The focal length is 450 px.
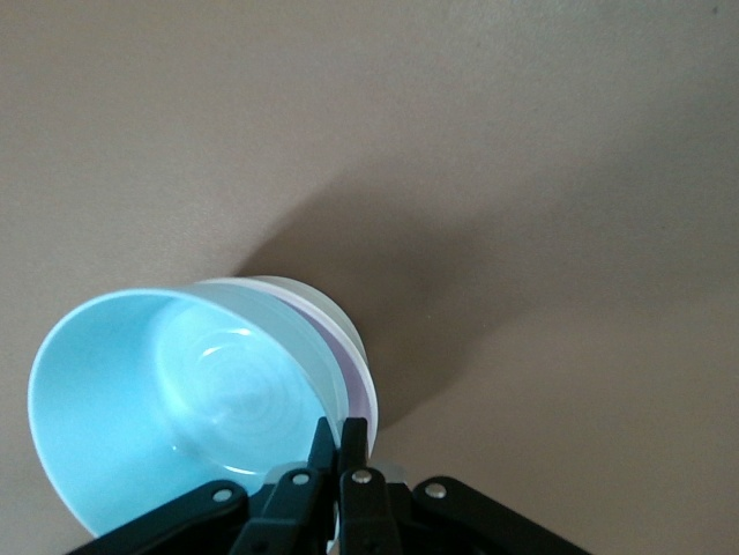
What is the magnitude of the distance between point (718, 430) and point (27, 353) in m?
0.371

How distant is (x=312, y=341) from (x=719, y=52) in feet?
0.636

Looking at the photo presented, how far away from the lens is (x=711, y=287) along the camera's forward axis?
0.199 metres

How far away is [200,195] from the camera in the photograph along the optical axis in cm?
21.9

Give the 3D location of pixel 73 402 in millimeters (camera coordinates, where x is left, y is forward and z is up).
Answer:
(112, 166, -46)

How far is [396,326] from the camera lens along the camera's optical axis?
224 mm

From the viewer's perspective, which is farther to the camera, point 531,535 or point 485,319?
point 485,319

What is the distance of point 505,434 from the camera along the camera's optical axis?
232 mm

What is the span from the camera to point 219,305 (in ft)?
0.462

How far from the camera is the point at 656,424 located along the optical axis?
0.219 metres

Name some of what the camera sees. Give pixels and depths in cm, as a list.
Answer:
- white bowl (312, 303): 20.1 cm
- blue bowl (173, 405): 19.8 cm
- pink bowl (360, 387): 19.1 cm

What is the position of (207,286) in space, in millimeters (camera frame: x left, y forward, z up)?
(60, 162, -2)

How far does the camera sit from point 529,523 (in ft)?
0.317

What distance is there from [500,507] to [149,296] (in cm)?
13.5

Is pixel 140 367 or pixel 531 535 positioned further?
pixel 140 367

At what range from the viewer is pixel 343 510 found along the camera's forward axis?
0.100 meters

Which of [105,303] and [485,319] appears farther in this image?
[485,319]

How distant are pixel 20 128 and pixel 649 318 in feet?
1.040
